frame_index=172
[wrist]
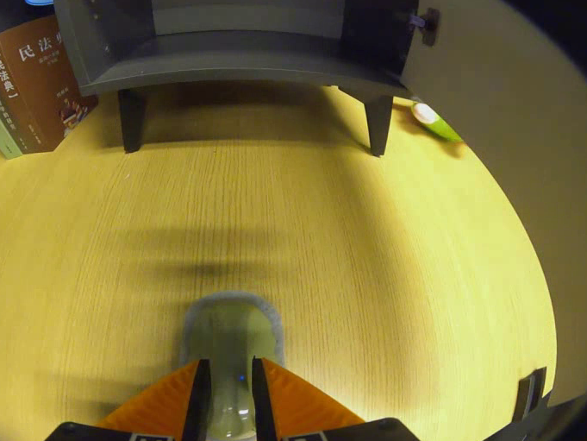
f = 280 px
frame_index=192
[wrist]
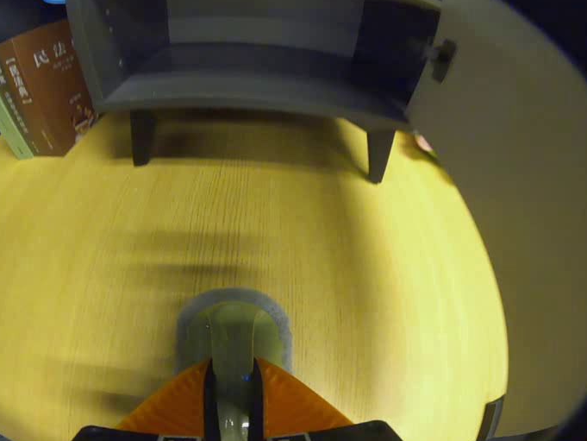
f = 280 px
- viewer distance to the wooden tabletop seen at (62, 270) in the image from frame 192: 10.5 centimeters.
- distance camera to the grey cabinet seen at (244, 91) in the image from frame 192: 11.9 centimeters.
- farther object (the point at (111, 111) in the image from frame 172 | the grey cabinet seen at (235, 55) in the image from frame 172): The point at (111, 111) in the image from frame 172.
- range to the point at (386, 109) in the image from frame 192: 13.4 centimeters.
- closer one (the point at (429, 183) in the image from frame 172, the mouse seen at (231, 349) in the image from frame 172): The mouse seen at (231, 349) in the image from frame 172.
